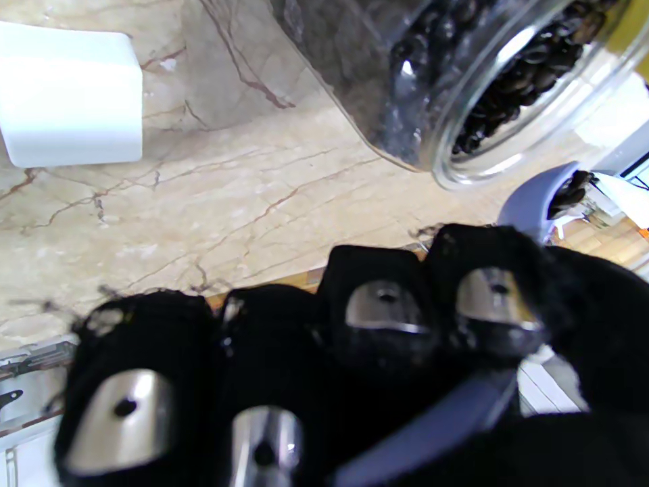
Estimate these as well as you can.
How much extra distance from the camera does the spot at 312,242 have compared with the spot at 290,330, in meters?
0.372 m
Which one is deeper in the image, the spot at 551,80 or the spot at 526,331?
the spot at 551,80
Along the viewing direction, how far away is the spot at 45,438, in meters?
0.417 m
